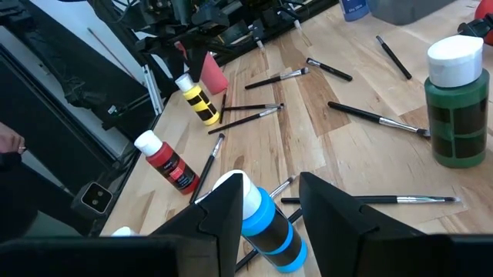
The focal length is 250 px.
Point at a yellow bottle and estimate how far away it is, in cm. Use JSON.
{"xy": [197, 99], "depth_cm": 44.7}
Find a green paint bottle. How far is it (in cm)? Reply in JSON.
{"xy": [456, 84], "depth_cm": 15.6}
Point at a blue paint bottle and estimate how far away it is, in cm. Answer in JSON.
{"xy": [269, 231], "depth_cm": 16.9}
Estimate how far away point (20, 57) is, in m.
1.887
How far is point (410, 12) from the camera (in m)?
0.388
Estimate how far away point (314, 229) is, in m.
0.086
